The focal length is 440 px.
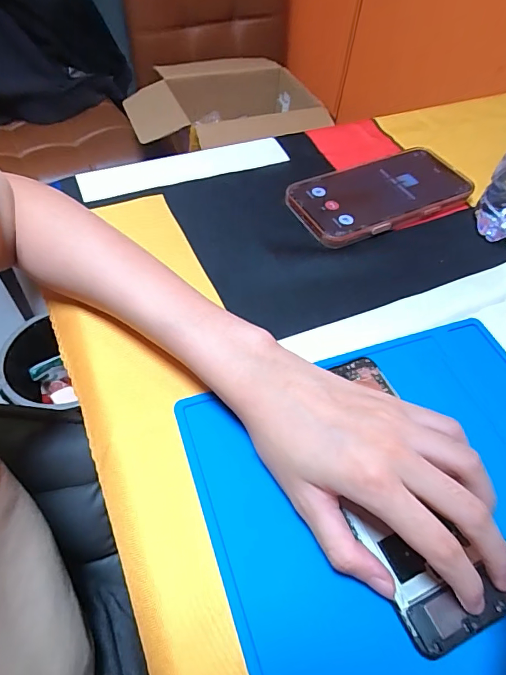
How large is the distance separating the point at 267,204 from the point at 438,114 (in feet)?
0.877

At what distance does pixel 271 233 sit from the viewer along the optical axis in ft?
1.224

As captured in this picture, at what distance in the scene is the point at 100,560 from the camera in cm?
49.5

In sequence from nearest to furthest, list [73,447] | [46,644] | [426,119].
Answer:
[46,644] < [73,447] < [426,119]

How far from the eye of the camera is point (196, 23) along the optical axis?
3.557 ft

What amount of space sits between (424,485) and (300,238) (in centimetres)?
22.9

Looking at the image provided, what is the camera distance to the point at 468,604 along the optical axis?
0.652 ft

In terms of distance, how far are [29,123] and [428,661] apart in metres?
1.249

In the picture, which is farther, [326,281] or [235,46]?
[235,46]

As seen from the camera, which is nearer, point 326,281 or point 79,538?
point 326,281

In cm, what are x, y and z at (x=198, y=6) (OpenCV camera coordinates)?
(-13.2, -79.2, 103.6)

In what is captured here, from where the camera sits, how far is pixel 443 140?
0.490 m

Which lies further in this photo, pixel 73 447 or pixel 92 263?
pixel 73 447

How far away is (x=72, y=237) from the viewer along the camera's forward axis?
11.15 inches

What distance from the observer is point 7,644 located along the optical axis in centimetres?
29.9

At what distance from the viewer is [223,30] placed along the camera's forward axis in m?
1.085

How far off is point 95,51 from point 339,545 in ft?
4.308

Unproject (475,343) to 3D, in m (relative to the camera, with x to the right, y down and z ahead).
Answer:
(0.156, 0.004, 0.309)

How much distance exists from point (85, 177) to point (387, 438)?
0.362 m

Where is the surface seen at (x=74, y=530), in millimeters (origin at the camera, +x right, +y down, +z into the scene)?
(-191, 206, 460)

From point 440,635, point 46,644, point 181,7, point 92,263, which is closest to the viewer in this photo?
point 440,635

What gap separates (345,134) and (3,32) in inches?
39.43

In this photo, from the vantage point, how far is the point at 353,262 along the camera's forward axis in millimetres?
352
